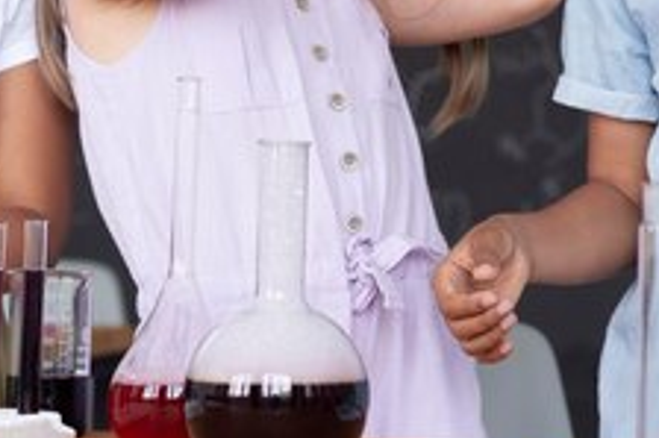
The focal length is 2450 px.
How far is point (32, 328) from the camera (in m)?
1.756
